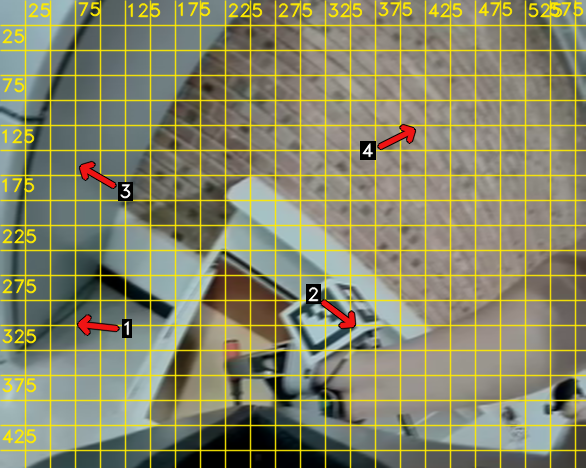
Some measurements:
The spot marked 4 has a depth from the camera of 883 millimetres.
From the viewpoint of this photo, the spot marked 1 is 588 millimetres away.
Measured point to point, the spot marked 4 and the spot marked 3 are 1067 millimetres apart.
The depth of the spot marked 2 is 204 millimetres.
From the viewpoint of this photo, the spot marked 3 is 415 millimetres away.
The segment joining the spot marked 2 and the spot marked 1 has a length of 932 millimetres.
